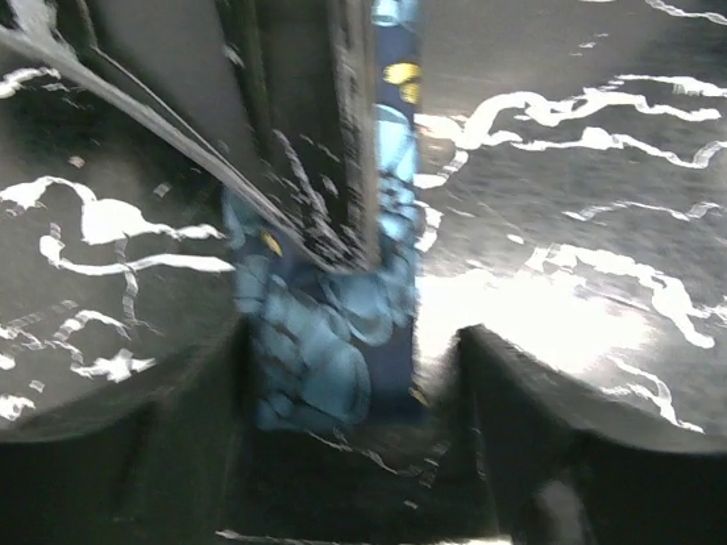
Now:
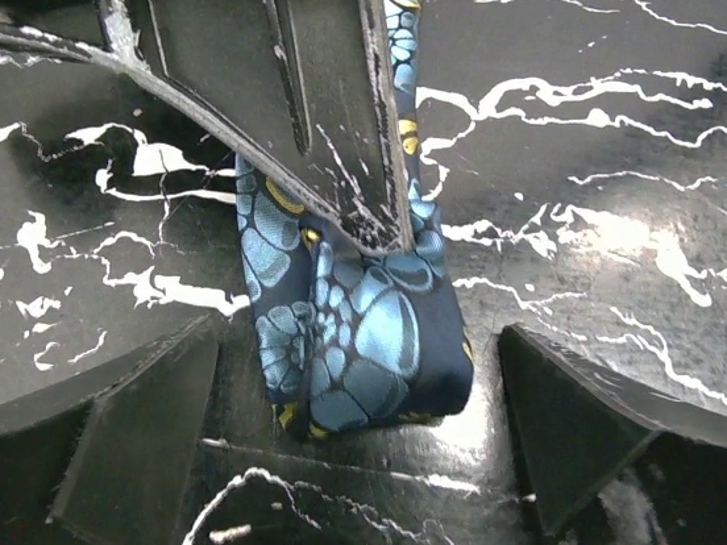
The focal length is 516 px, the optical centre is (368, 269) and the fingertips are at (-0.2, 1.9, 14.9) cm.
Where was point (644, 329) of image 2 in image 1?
[646, 377]
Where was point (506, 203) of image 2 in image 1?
[502, 248]
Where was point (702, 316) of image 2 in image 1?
[703, 358]
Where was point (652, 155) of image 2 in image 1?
[654, 181]
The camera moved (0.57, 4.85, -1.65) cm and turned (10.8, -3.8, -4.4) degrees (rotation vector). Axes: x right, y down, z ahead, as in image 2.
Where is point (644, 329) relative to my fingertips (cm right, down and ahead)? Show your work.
In image 1: (646, 377)
Lens distortion: small
Corrected for the turn = (646, 377) rotated by (-10.8, 3.8, 4.4) degrees = (698, 516)
Shift in y = 516 - 329 = 187 px
Pixels from centre = 516 - 269 = 247 px
Depth = (focal length · move down - pixels from centre · move ahead) / shift = (516 · 4.85 - 247 · (-1.65)) / 187 = (2502.6 - (-407.55)) / 187 = 2910.15 / 187 = 15.6 cm
Right of the camera ≈ 8.5 cm
Down from the camera ≈ 1.8 cm
From the fingertips = (right, down, depth) - fingertips = (8.5, 1.8, 15.6) - (-0.2, 1.9, 14.9) = (8.7, -0.1, 0.7) cm
Between the fingers? no
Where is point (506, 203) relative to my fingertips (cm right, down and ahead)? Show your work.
In image 1: (502, 248)
Lens distortion: small
Corrected for the turn = (502, 248) rotated by (-10.8, 3.8, 4.4) degrees = (539, 358)
Shift in y = 358 - 203 = 155 px
Pixels from centre = 358 - 269 = 89 px
Depth = (focal length · move down - pixels from centre · move ahead) / shift = (516 · 4.85 - 89 · (-1.65)) / 155 = (2502.6 - (-146.85)) / 155 = 2649.45 / 155 = 17.1 cm
Right of the camera = (x - centre x) · depth / focal length = (506 - 368) · 17.1 / 516 = 4.6 cm
Down from the camera = (y - centre y) · depth / focal length = (203 - 269) · 17.1 / 516 = -2.2 cm
From the fingertips = (right, down, depth) - fingertips = (4.6, -2.2, 17.1) - (-0.2, 1.9, 14.9) = (4.8, -4.1, 2.2) cm
Between the fingers? no
